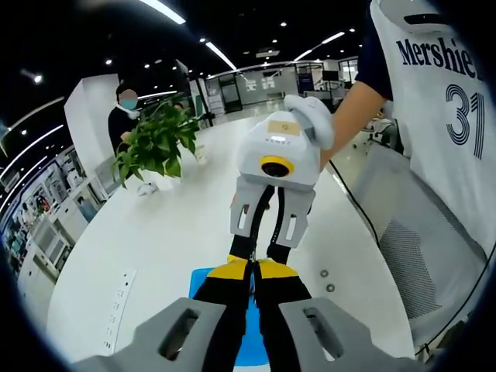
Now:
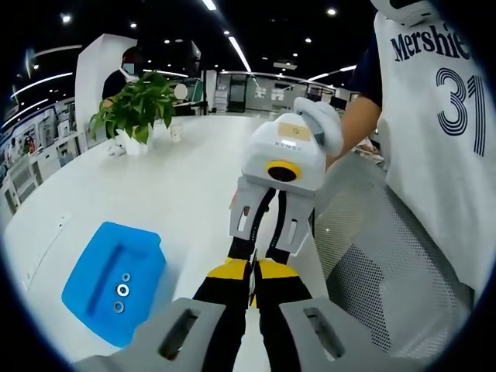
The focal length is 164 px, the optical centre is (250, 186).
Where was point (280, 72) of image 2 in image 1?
[265, 61]
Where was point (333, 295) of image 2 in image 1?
[389, 262]
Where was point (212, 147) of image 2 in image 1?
hidden
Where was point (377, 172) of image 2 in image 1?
[402, 160]
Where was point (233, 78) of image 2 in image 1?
[221, 80]
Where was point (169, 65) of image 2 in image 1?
[156, 87]
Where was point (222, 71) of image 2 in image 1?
[209, 77]
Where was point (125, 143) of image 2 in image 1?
[156, 181]
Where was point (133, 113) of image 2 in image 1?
[156, 151]
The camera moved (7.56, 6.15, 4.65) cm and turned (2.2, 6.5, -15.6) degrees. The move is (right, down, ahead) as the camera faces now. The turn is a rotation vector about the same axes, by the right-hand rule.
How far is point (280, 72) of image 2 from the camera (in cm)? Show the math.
In image 1: (265, 61)
Lens distortion: too large to triangulate
Depth ≈ 493.5 cm
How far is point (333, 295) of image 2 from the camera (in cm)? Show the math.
In image 1: (389, 262)
Lens distortion: too large to triangulate
Depth ≈ 19.5 cm
